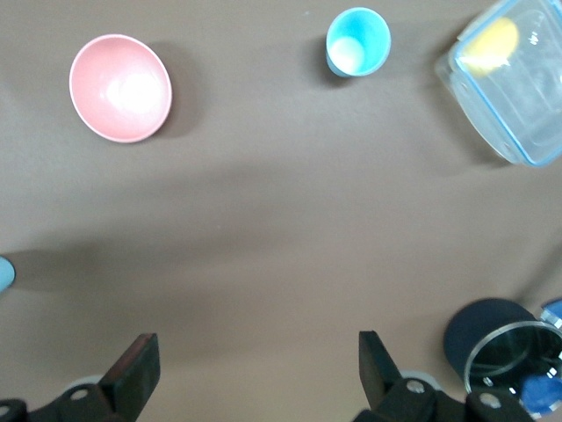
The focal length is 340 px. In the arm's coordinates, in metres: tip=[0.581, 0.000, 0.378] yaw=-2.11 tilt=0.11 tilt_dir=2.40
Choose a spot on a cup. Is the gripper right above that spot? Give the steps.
Cup: pixel (357, 39)
Where the gripper would land: (278, 197)
Error right in the picture ≈ 0.115 m
Error up in the picture ≈ 0.225 m
Picture right, in the arm's axes = (cos(yaw), sin(yaw)) = (cos(-2.11), sin(-2.11)) = (-0.513, -0.858)
Picture up, in the arm's axes = (-sin(yaw), cos(yaw)) = (0.858, -0.513)
Move = error right × picture right + error up × picture up = 0.115 × (-0.513, -0.858) + 0.225 × (0.858, -0.513) = (0.134, -0.214) m
Target = tip + move = (0.581, 0.000) + (0.134, -0.214) = (0.715, -0.214) m
Distance to move = √(0.134² + (-0.214)²) = 0.252 m
Lined up (within 0.02 m)? 0.252 ≥ 0.02, so no
